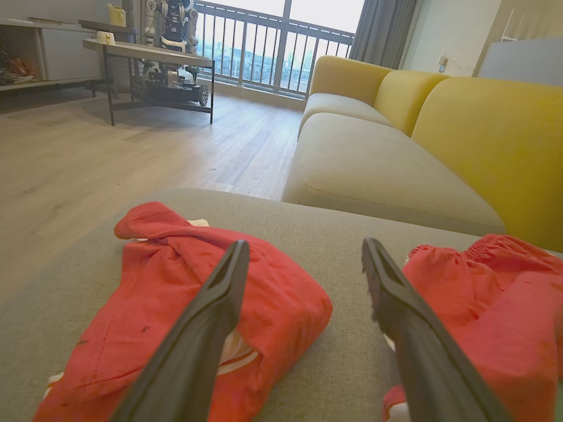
Tell me how far into the scene the yellow sofa at (543, 153) sits, measured from the camera.
about 65.9cm
Tell me how far into the scene the shorts at (503, 317) sits, measured from the camera.
about 21.8cm
Tell me how far into the scene the bunched garment at (155, 299) sits, measured from the camera.
about 22.8cm
Tell me how far into the scene the spot at pixel (414, 113) sits, measured from the camera.
about 164.5cm
Tell me how far into the scene the spot at pixel (386, 89) sits, measured from the camera.
about 235.6cm
Tell me how far into the scene the spot at pixel (549, 34) sits, measured from the camera.
about 142.6cm
Determine whether the spot at pixel (441, 290) is positioned at a distance of less than 20cm from the camera. (yes/no)
no
